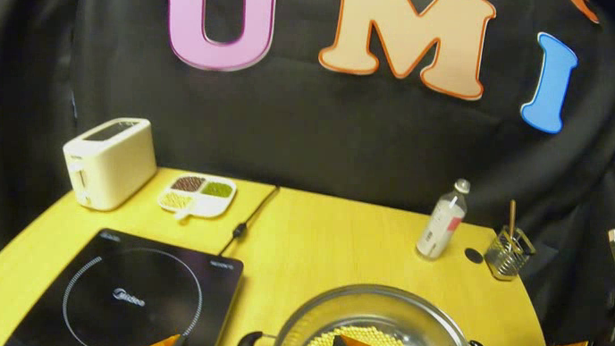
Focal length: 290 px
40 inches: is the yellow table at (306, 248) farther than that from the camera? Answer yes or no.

No.

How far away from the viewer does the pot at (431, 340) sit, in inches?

12.3 inches.

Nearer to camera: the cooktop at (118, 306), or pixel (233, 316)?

The cooktop at (118, 306).

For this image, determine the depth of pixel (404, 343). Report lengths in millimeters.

323 millimeters.

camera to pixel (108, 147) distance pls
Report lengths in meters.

0.412 meters.

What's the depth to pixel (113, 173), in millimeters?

433 millimeters.

